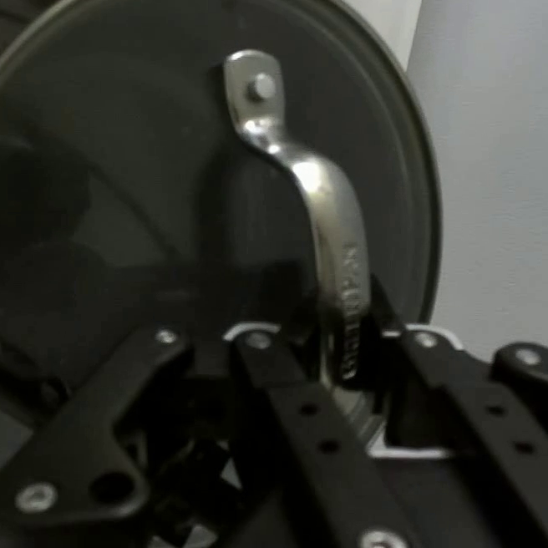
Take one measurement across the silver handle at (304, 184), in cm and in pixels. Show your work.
Actual size ≈ 7.1 cm
Opposite edges: (251, 50), (359, 321)
Apparent size = sqrt((359 - 251)^2 + (321 - 50)^2) = 292 px
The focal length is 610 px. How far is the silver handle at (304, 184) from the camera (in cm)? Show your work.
Depth = focal length * actual size / apparent size = 610 * 7.1 / 292 = 14.8 cm
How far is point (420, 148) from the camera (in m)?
0.190
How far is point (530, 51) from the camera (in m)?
0.329
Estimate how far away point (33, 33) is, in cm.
13.6
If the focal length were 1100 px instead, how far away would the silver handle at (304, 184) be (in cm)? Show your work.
Depth = focal length * actual size / apparent size = 1100 * 7.1 / 292 = 26.7 cm
